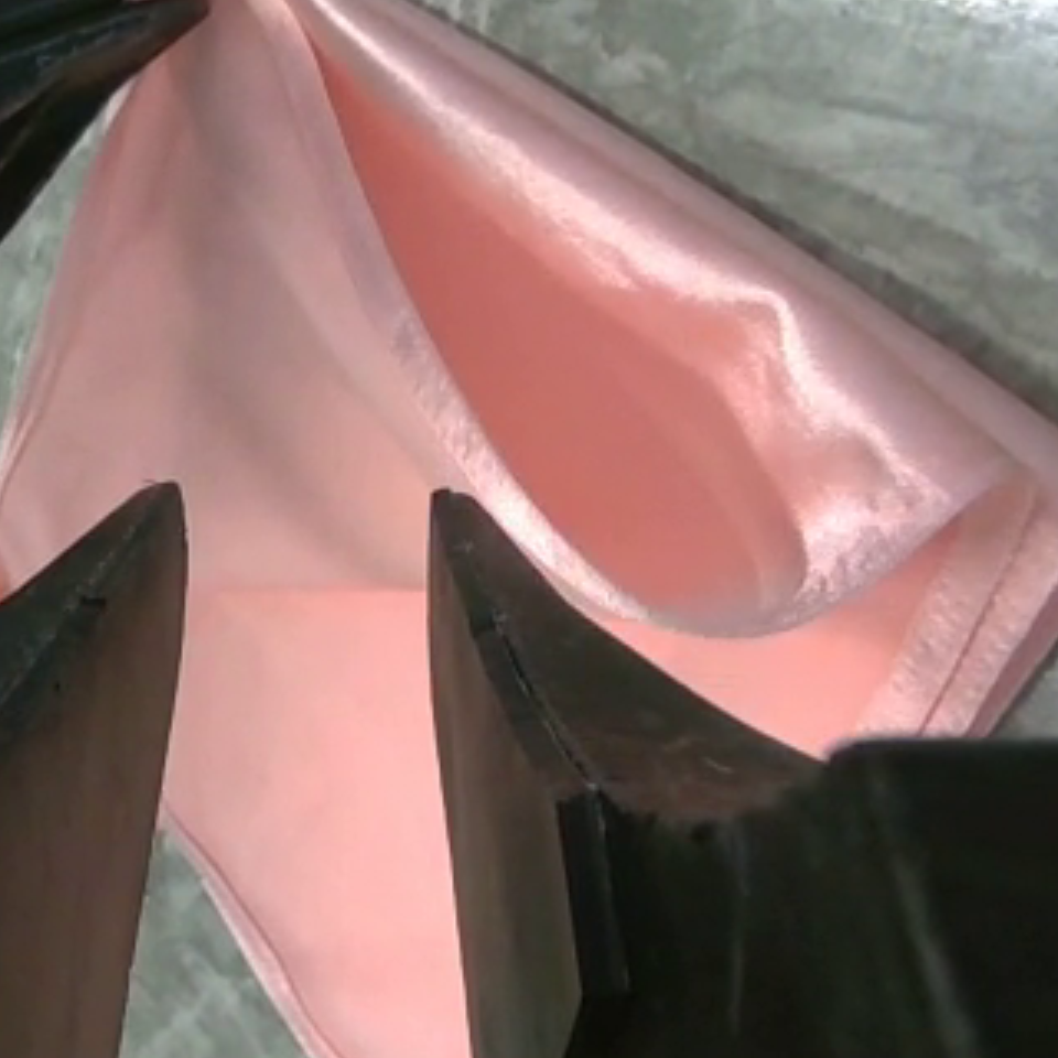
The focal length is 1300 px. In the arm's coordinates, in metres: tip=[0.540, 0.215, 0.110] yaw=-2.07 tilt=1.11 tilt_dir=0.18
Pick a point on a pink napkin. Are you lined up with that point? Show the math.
Pink napkin: pixel (368, 276)
Spot straight below the gripper: (725, 448)
Offset right in the picture ≈ -0.085 m
Offset up in the picture ≈ 0.023 m
Picture right, in the arm's axes = (cos(yaw), sin(yaw)) = (cos(-2.07), sin(-2.07)) = (-0.479, -0.878)
Picture up, in the arm's axes = (-sin(yaw), cos(yaw)) = (0.878, -0.479)
Move = offset right · picture right + offset up · picture up = -0.085 · (-0.479, -0.878) + 0.023 · (0.878, -0.479) = (0.061, 0.064) m
New position = tip + move = (0.540, 0.215) + (0.061, 0.064) = (0.601, 0.279) m
Distance to move = √(0.061² + 0.064²) = 0.088 m
Lined up (within 0.02 m)? 0.088 ≥ 0.02, so no
